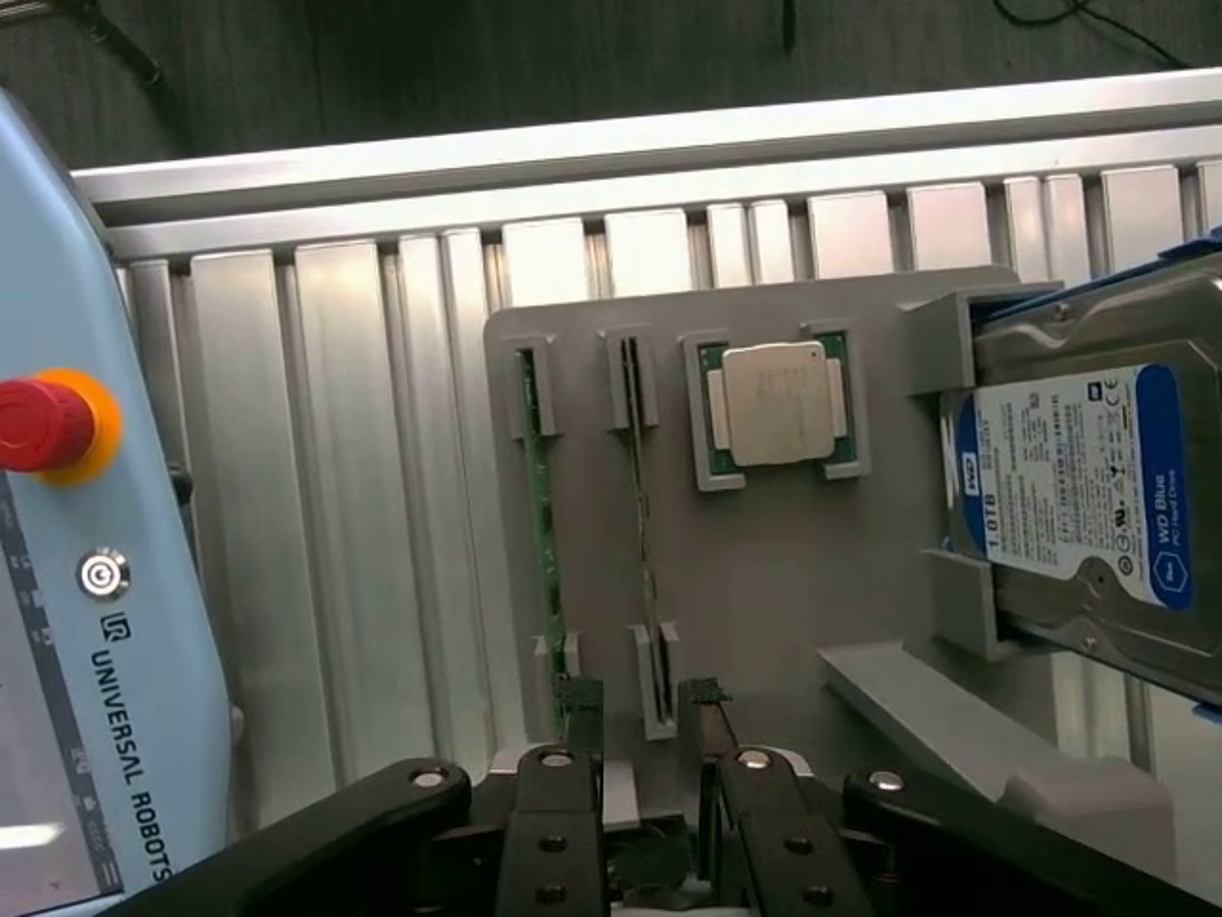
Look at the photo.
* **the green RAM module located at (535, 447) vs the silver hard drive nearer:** silver hard drive
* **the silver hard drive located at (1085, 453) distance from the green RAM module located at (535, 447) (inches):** 7
